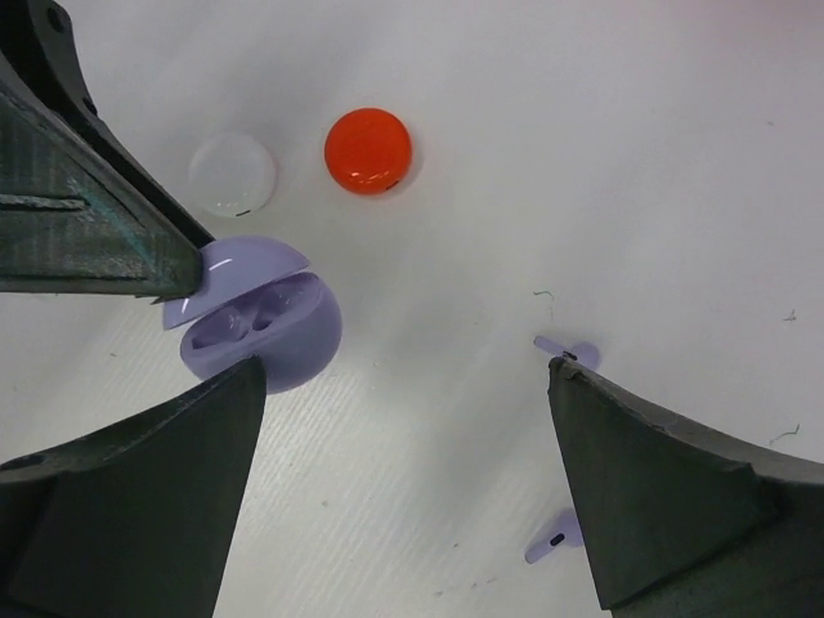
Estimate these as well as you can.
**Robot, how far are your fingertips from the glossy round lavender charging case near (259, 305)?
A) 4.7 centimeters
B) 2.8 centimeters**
A

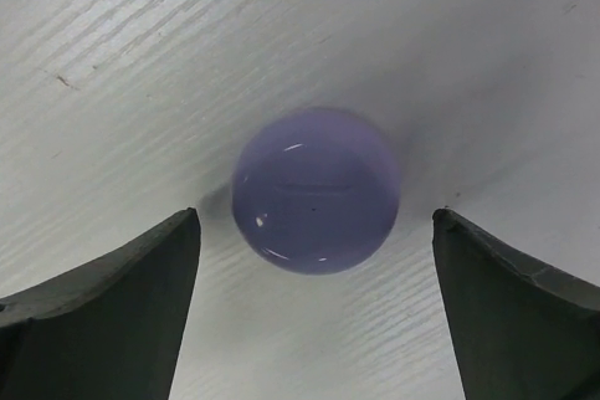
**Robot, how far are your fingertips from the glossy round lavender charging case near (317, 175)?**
2.1 centimeters

